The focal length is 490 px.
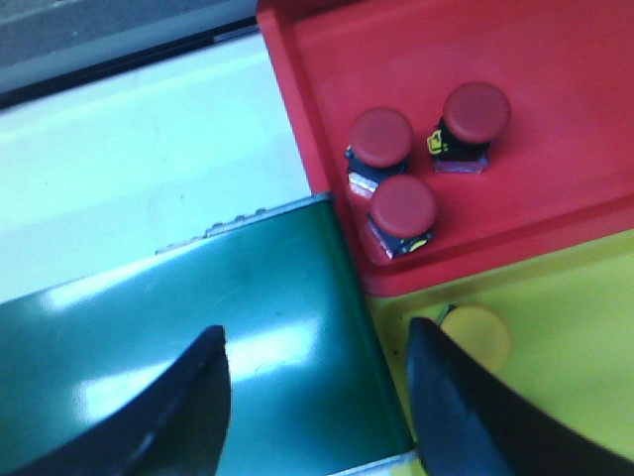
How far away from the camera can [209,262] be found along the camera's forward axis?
28.8 cm

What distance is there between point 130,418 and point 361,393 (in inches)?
8.27

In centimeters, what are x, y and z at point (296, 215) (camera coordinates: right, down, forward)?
(-1.0, -0.6, 29.0)

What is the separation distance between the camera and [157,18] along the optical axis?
1.134 ft

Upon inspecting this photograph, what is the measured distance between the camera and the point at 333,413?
0.268 meters

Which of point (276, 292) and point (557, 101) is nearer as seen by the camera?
point (276, 292)

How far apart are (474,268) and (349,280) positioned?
87mm

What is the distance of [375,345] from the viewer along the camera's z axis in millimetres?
276

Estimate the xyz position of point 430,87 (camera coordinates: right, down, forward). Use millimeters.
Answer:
(88, -105, 372)

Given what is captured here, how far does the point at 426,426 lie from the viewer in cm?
10.1

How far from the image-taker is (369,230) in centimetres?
35.4

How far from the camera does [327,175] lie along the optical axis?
339mm

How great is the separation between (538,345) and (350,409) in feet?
0.478

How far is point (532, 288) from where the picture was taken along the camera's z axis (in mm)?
337

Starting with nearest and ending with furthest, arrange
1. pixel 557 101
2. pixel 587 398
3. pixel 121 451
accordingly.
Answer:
pixel 121 451
pixel 587 398
pixel 557 101

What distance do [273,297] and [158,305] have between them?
0.222ft

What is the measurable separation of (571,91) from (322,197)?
0.696 ft

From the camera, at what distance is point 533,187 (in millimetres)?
349

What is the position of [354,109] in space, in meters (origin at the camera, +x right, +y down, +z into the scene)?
(0.031, -0.090, 0.375)

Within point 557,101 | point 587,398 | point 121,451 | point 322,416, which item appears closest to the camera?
point 121,451

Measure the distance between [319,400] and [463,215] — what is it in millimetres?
167

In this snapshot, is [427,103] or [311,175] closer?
[311,175]

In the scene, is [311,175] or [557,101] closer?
[311,175]
